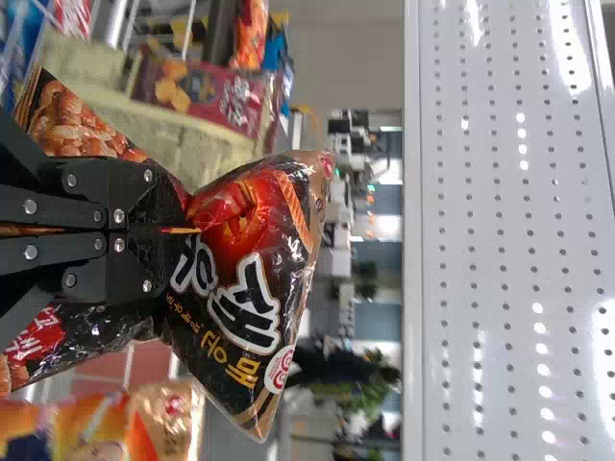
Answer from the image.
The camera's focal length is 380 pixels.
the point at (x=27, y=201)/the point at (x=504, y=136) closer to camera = The point at (x=27, y=201).
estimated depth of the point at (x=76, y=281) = 0.11 metres.
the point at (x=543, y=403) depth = 0.28 metres.
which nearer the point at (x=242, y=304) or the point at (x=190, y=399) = The point at (x=242, y=304).
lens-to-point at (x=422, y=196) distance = 0.34 metres.
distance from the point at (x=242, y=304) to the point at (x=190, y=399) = 0.21 metres.
